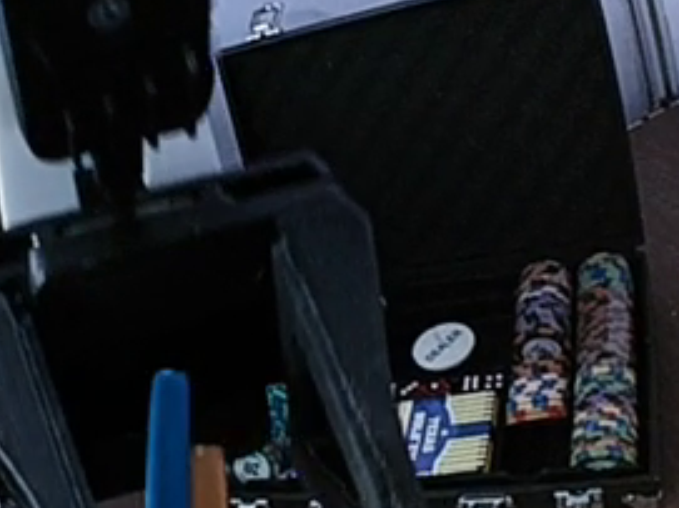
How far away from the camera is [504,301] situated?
24.58 inches

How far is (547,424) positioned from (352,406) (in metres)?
0.378

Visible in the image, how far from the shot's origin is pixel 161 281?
171mm

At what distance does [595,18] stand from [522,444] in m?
0.287

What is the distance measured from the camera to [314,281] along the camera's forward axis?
0.165 meters

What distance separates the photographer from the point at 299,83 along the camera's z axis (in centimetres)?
64.5

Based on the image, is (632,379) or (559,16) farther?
(559,16)

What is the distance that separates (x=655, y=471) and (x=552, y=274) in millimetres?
182

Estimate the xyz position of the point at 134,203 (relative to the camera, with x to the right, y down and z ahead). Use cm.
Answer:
(-4.6, -1.1, 18.5)

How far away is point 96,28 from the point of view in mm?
133

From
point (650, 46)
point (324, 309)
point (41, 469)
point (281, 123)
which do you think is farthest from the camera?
point (650, 46)

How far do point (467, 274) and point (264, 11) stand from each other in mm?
258

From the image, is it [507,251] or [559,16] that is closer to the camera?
[559,16]

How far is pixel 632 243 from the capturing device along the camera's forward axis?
0.600 meters

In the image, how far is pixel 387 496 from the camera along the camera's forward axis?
0.142 meters

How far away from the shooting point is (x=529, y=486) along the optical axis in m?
0.463

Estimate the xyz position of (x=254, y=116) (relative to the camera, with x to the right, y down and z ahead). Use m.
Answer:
(-0.066, -0.109, 0.664)

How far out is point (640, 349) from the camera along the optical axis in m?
0.522

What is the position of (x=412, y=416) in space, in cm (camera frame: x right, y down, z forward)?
(4.8, 10.5, 54.7)

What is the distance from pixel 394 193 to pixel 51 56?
52.5cm

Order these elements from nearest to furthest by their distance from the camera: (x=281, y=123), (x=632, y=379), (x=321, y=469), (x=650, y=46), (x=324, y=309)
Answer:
1. (x=324, y=309)
2. (x=321, y=469)
3. (x=632, y=379)
4. (x=281, y=123)
5. (x=650, y=46)

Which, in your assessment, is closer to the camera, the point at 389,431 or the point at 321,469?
the point at 389,431
